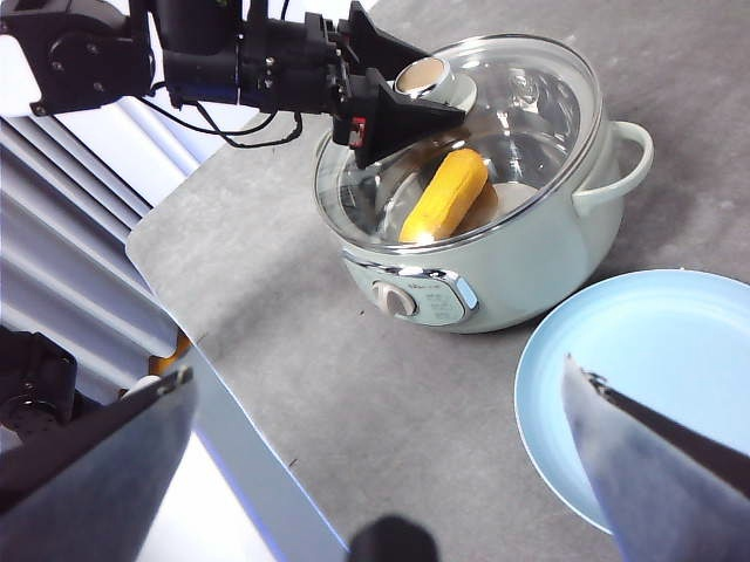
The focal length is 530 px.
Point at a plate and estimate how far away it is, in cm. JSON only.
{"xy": [656, 388], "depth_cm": 37.5}
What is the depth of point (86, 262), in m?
1.49
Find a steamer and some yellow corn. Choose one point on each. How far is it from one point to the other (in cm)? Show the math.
Steamer: at (492, 251), depth: about 36.1 cm
Yellow corn: at (445, 193), depth: about 46.3 cm
Gap across the image: about 5.9 cm
Depth gap = 46.3 - 36.1 = 10.2 cm
Total distance = sqrt(gap across the image^2 + depth gap^2) = sqrt(5.9^2 + 10.2^2) = 11.8 cm
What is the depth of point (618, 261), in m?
0.45
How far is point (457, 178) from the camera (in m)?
0.47
